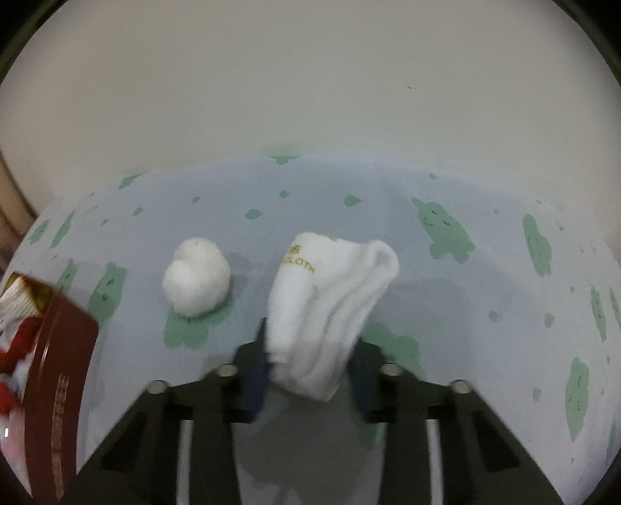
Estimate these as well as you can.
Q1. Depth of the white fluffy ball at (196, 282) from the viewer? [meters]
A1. 0.112 meters, roughly.

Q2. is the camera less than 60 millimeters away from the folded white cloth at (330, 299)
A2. no

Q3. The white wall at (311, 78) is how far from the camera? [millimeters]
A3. I'd estimate 158 millimeters.

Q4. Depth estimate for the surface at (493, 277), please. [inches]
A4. The camera is 5.3 inches from the surface at (493, 277).

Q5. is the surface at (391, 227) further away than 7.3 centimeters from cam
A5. yes

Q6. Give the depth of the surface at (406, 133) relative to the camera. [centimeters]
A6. Looks like 18.6 centimeters.

